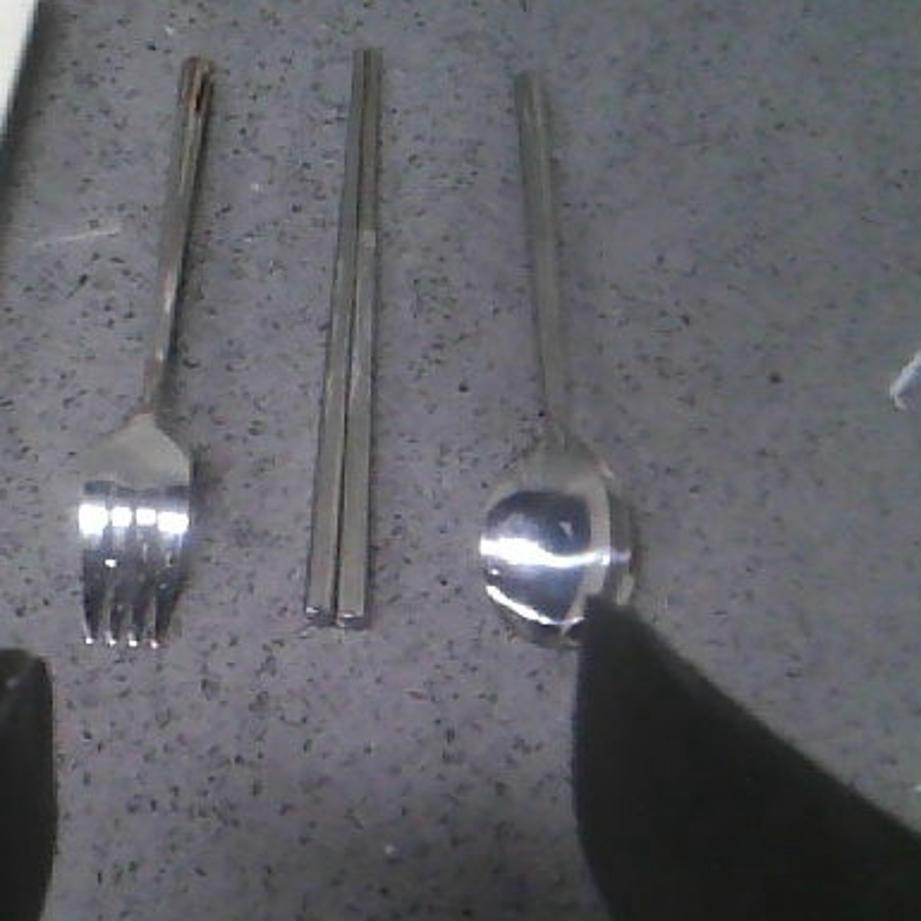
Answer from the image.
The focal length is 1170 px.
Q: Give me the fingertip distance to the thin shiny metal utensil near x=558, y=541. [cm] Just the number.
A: 16.6
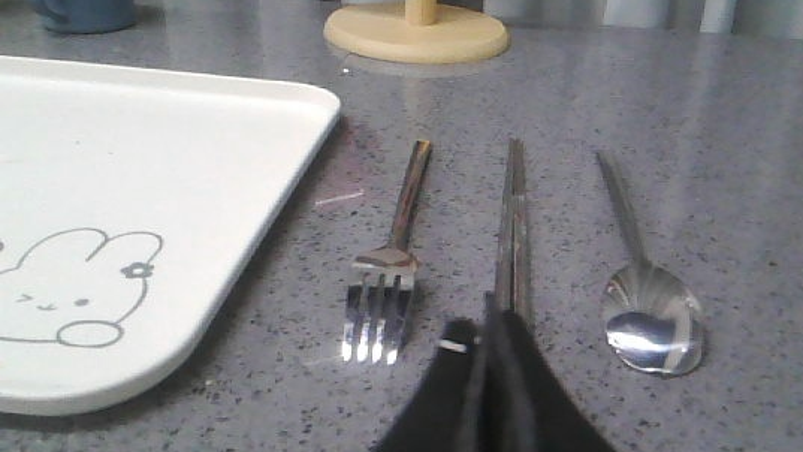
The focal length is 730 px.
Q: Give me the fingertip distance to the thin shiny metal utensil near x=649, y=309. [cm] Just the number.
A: 16.4
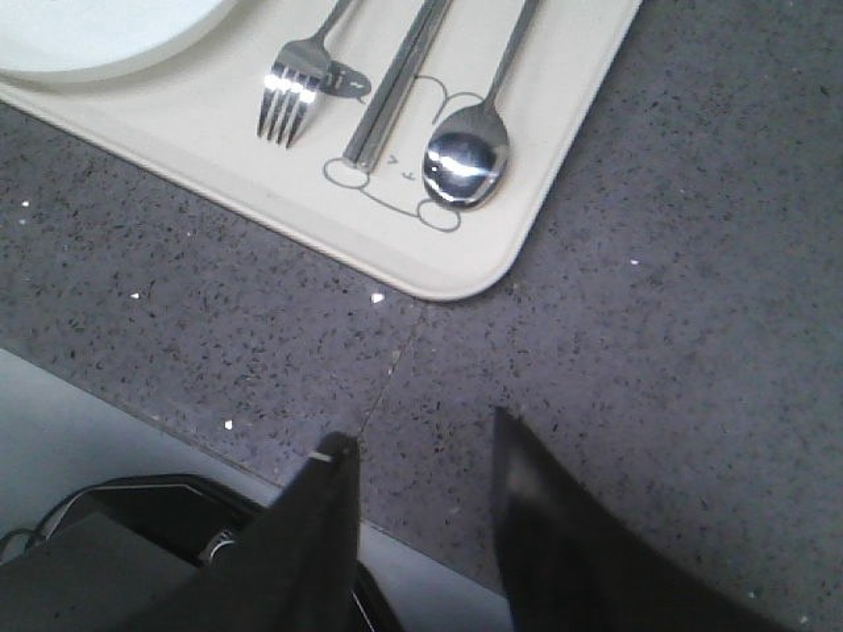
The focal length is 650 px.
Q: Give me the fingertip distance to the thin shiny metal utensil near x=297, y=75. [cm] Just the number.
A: 23.0
